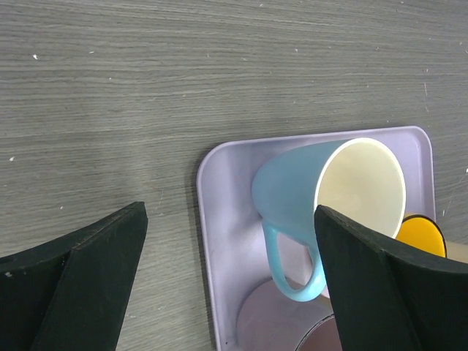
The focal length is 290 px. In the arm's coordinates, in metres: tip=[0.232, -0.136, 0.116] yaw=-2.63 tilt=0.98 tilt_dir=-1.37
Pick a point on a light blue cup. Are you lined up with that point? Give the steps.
Light blue cup: at (353, 177)
Where the gripper would land if lowered vertically: (180, 199)
Gap right in the image ≈ 0.116 m
Gap up in the image ≈ 0.020 m
Image right, in the arm's axes = (cos(yaw), sin(yaw)) = (cos(-2.63), sin(-2.63)) = (-0.872, -0.490)
Image up, in the arm's axes = (-sin(yaw), cos(yaw)) = (0.490, -0.872)
Move = gap right × image right + gap up × image up = 0.116 × (-0.872, -0.490) + 0.020 × (0.490, -0.872) = (-0.091, -0.074) m
Goal = tip + move = (0.232, -0.136) + (-0.091, -0.074) = (0.141, -0.210) m
Length of the move = √((-0.091)² + (-0.074)²) = 0.117 m
Lined up (within 0.02 m)? 0.117 ≥ 0.02, so no
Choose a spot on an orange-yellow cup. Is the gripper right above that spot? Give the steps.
Orange-yellow cup: at (420, 232)
Where the gripper would land if lowered vertically: (180, 199)
Gap right in the image ≈ 0.197 m
Gap up in the image ≈ -0.028 m
Image right, in the arm's axes = (cos(yaw), sin(yaw)) = (cos(-2.63), sin(-2.63)) = (-0.872, -0.490)
Image up, in the arm's axes = (-sin(yaw), cos(yaw)) = (0.490, -0.872)
Move = gap right × image right + gap up × image up = 0.197 × (-0.872, -0.490) + (-0.028) × (0.490, -0.872) = (-0.186, -0.072) m
Goal = tip + move = (0.232, -0.136) + (-0.186, -0.072) = (0.046, -0.208) m
Length of the move = √((-0.186)² + (-0.072)²) = 0.199 m
Lined up (within 0.02 m)? 0.199 ≥ 0.02, so no
